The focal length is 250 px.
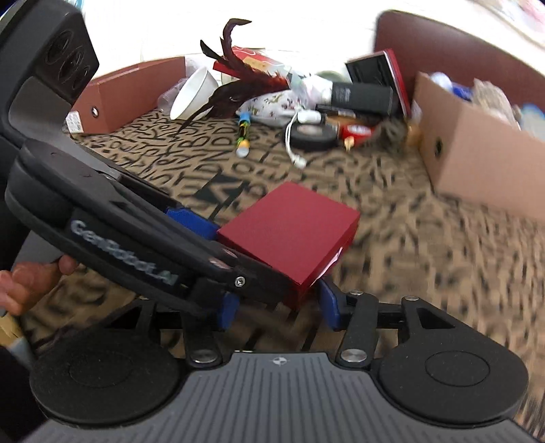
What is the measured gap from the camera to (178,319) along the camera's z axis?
0.08 meters

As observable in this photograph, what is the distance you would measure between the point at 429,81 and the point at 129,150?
1.604ft

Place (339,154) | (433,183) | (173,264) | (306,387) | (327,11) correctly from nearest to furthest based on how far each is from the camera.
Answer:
(306,387), (173,264), (433,183), (339,154), (327,11)

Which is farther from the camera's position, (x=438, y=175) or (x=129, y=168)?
(x=129, y=168)

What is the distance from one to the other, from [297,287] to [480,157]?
0.27 m

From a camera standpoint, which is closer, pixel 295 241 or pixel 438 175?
pixel 295 241

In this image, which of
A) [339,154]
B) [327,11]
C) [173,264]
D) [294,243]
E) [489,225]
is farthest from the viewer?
[327,11]

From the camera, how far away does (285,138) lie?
0.35m

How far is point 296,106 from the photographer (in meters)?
0.35

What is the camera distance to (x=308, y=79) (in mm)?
413

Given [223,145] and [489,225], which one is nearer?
[489,225]

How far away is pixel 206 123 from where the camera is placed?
1.347ft

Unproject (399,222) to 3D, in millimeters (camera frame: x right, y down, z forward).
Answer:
(116, 1, 228)

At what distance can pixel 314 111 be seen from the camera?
0.35m

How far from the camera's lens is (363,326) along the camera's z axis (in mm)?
72

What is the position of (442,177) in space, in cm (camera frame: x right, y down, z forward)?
(19.6, -5.2, 25.8)

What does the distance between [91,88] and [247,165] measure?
1.193 feet

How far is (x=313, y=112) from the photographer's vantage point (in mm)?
340

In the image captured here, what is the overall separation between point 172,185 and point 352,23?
18.78 inches

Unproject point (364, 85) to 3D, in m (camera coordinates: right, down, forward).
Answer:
(0.134, -0.214, 0.346)

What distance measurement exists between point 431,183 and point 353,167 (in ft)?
0.35

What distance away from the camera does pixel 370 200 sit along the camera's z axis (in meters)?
0.25

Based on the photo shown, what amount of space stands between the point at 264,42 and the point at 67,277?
57.5 centimetres
